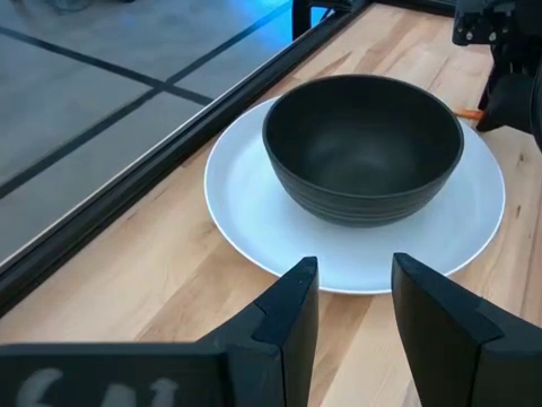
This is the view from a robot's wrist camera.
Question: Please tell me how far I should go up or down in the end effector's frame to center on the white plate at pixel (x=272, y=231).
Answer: Down: 6.4 cm

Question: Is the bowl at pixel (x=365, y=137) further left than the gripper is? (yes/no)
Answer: No

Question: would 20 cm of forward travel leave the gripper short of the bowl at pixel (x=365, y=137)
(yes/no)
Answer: Yes

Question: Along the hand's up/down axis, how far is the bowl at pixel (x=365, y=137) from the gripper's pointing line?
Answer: Up: 0.1 cm

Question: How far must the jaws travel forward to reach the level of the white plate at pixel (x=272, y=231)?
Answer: 17.6 cm

